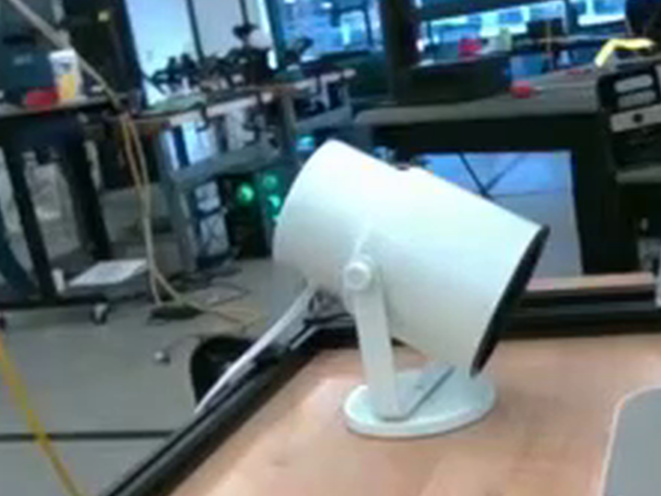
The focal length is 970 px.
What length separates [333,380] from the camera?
740 millimetres

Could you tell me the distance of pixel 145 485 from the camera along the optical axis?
1.917ft

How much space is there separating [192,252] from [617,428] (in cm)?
382.5

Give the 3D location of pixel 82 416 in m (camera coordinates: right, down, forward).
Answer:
(-0.748, 0.524, 3.054)

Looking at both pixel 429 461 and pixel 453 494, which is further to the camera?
pixel 429 461

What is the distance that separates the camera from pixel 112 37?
13.979ft

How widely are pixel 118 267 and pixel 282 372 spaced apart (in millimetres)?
3575

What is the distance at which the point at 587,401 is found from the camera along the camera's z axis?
622 mm

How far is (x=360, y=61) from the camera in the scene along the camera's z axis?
15.969 feet

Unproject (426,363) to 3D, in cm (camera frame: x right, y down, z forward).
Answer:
(7.1, 8.4, 70.0)

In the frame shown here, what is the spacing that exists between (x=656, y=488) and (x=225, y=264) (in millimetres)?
4067

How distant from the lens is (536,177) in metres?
1.256

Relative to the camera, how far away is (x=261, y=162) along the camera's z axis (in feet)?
14.870

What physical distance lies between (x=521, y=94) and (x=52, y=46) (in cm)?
300.9

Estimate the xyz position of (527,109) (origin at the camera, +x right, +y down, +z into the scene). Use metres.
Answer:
(0.248, -0.172, 1.206)

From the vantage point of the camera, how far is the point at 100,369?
346.2cm

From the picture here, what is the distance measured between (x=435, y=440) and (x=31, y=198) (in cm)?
366.9

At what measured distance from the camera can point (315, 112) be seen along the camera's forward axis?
4836 millimetres

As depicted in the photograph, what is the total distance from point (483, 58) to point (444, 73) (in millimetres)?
62
